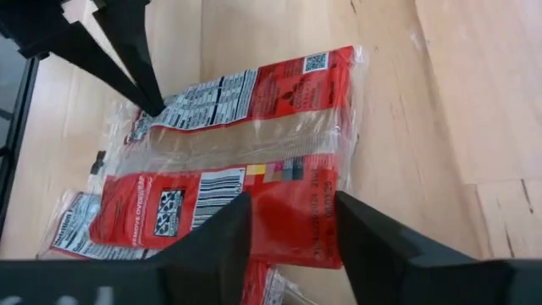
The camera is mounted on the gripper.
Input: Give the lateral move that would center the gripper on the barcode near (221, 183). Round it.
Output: Left: 3 cm.
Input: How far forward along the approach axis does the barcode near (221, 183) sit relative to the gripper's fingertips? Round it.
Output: Around 3 cm.
